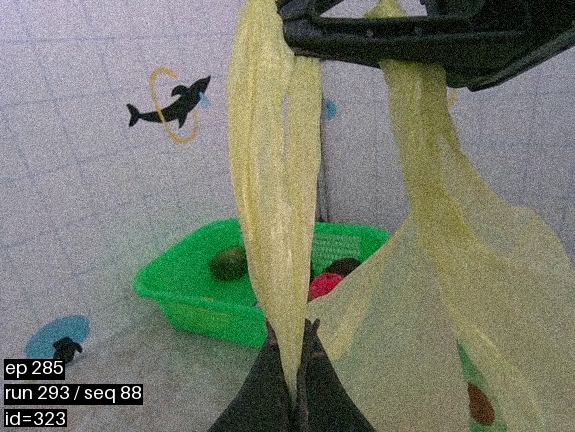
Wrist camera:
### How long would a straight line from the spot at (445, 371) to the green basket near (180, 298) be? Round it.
Around 0.38 m, point to point.

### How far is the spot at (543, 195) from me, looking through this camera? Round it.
About 0.59 m.

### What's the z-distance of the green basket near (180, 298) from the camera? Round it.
Somewhere near 0.48 m.

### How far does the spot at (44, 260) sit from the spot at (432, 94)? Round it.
approx 0.57 m

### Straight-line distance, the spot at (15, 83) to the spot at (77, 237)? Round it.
They're about 0.22 m apart.

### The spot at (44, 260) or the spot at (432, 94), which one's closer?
The spot at (432, 94), I think.

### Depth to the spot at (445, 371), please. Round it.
0.18 m or so.

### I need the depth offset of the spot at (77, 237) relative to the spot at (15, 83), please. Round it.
Just about 0.08 m.

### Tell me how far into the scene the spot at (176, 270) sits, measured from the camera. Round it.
Roughly 0.61 m.

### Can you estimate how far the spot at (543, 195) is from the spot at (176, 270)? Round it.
About 0.64 m, straight-line.

